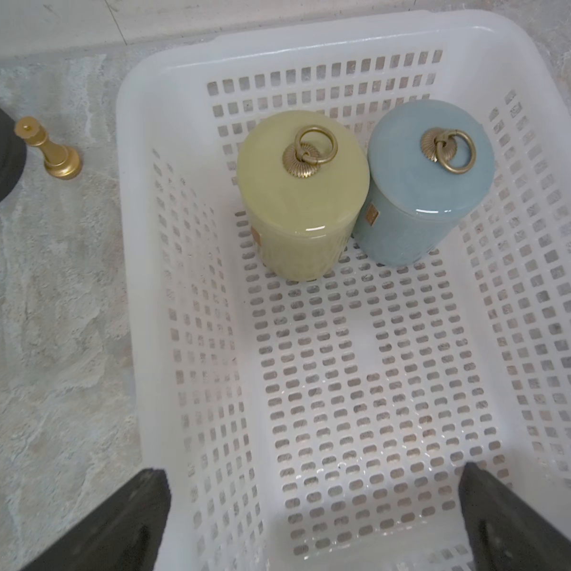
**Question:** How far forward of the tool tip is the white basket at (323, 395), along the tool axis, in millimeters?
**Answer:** Roughly 125 mm.

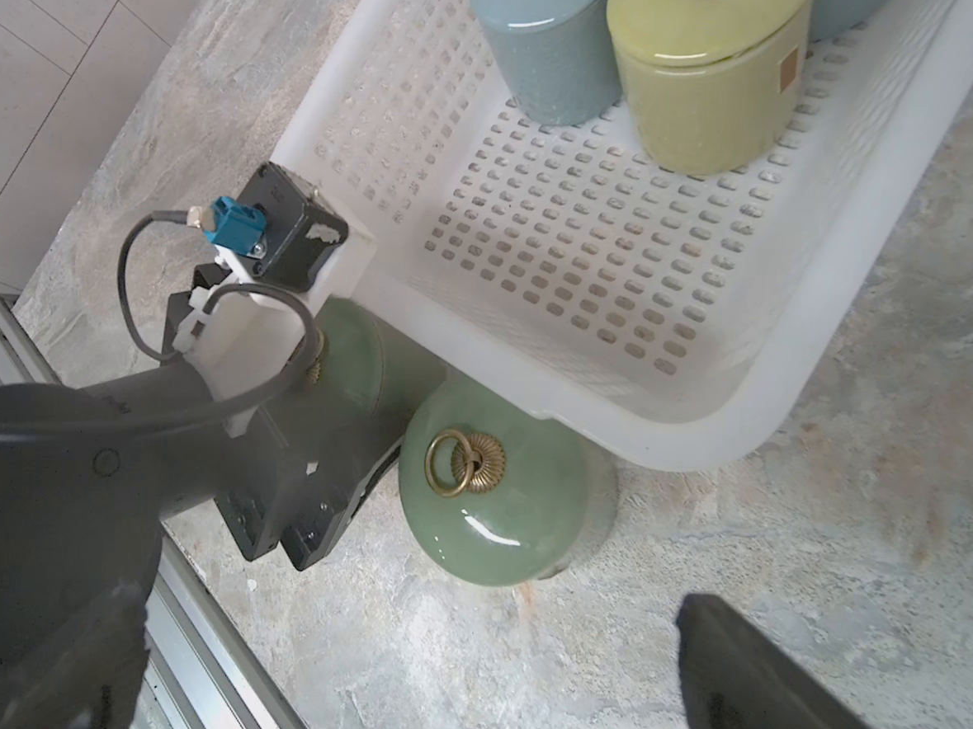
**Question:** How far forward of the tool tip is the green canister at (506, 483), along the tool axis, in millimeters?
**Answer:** Roughly 98 mm.

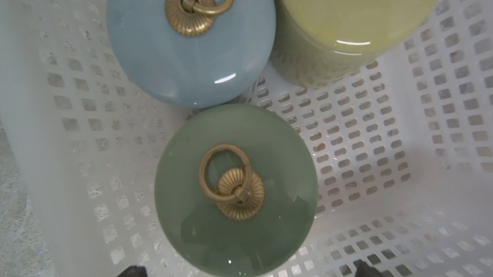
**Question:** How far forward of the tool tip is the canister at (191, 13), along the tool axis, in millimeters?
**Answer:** Roughly 50 mm.

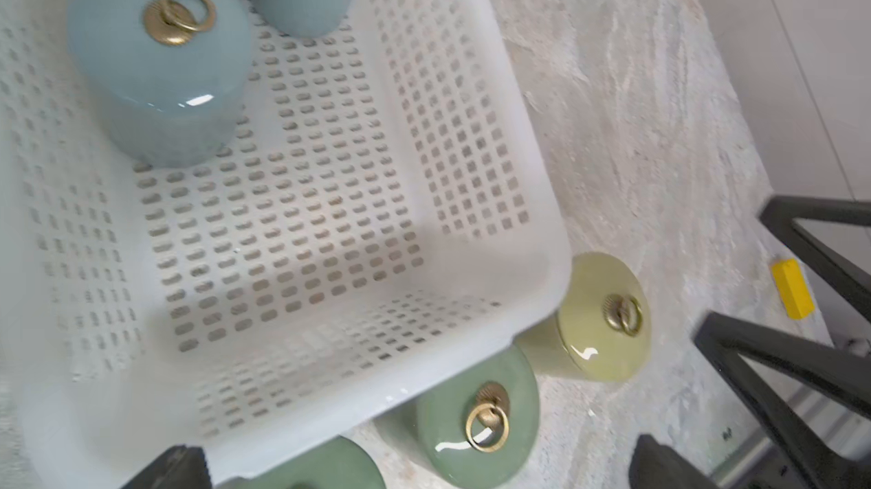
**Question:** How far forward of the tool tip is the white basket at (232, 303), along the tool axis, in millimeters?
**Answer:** Roughly 163 mm.

